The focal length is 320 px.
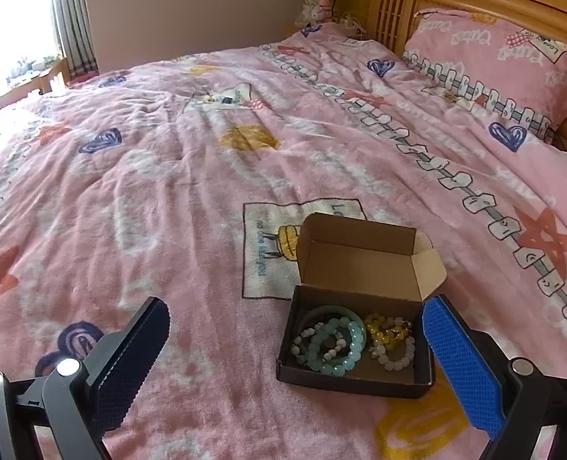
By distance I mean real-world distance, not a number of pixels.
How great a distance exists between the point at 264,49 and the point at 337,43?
31.2cm

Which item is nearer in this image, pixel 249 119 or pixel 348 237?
pixel 348 237

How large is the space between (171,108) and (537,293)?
89.7 cm

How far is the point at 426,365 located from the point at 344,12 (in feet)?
6.016

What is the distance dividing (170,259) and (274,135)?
0.371 meters

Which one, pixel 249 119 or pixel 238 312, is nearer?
pixel 238 312

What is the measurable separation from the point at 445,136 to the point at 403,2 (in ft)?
3.011

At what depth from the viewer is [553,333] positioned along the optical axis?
290mm

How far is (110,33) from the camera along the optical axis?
1.379 metres

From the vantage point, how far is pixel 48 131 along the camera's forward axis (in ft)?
2.351

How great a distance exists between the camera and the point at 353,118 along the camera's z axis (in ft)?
2.247

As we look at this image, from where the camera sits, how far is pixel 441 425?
242mm

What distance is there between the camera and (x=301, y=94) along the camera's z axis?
78.8cm

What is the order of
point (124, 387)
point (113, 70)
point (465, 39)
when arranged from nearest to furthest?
point (124, 387)
point (465, 39)
point (113, 70)

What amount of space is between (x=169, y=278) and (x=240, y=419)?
0.634ft

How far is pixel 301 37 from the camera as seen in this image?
126.8cm

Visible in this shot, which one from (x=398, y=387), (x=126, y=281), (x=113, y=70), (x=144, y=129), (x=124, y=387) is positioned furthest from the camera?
(x=113, y=70)

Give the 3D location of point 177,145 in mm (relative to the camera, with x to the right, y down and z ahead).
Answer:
(-223, -175, 622)

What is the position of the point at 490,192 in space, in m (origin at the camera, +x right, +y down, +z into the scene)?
(0.379, -0.066, 0.490)

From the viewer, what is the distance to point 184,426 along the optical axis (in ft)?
0.862

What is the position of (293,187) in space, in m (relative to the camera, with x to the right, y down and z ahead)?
(0.016, -0.070, 0.519)

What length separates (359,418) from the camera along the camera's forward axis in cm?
26.7

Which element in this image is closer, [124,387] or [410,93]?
[124,387]
